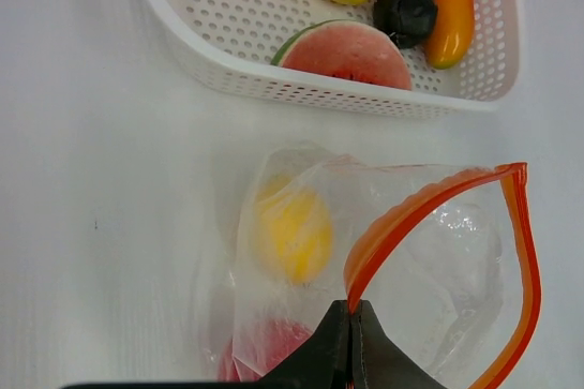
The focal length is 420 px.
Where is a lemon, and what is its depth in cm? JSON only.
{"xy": [294, 227], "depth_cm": 31.6}
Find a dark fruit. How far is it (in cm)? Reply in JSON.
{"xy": [408, 20], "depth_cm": 39.4}
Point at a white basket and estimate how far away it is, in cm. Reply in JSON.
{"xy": [208, 48], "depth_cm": 26.9}
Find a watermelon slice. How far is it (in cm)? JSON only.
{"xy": [341, 48], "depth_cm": 37.1}
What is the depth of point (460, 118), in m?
0.481
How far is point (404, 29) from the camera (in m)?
0.396
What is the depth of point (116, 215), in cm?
31.0
